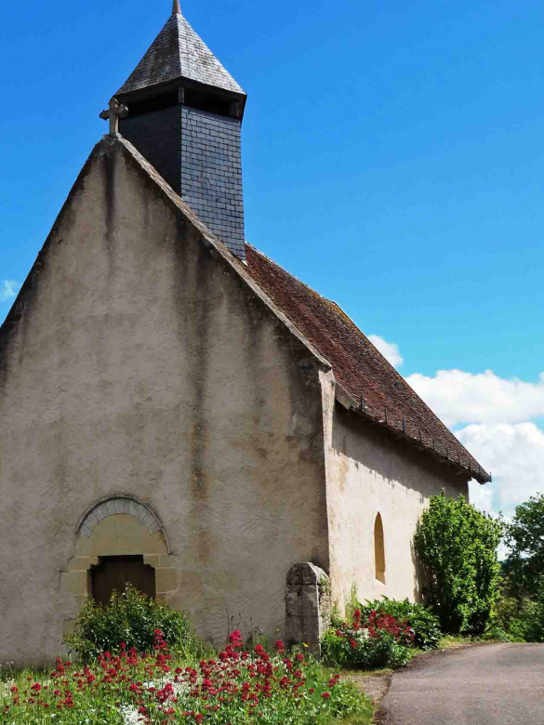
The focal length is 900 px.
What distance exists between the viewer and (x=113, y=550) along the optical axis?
13391 millimetres

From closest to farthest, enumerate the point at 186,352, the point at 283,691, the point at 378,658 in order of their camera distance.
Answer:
the point at 283,691
the point at 378,658
the point at 186,352

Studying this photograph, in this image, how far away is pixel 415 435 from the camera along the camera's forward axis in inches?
670

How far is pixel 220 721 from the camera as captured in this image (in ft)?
22.1

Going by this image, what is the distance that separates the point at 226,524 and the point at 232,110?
8585 millimetres

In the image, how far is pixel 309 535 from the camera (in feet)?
40.2

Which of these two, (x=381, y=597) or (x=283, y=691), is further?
(x=381, y=597)

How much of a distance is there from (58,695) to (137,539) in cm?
545

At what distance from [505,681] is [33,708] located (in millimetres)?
5115

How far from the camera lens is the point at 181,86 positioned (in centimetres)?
1665

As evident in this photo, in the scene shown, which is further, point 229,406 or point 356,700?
point 229,406

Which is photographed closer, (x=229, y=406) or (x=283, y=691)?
(x=283, y=691)

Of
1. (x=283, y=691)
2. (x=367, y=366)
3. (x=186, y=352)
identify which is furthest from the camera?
(x=367, y=366)

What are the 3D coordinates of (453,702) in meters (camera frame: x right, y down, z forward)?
(1.74, 3.27, 8.77)

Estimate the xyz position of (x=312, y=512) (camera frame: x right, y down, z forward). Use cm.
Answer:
(55, 203, 1228)

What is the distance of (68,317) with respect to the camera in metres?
14.5

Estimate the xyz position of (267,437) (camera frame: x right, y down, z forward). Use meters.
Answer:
(-0.07, 1.06, 12.77)

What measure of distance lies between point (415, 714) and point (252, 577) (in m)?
4.38

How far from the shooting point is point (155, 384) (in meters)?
13.6

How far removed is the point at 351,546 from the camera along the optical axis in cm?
1365

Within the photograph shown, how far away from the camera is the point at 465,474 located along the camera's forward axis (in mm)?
21298

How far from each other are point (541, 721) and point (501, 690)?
155cm

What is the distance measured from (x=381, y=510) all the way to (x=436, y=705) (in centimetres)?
701
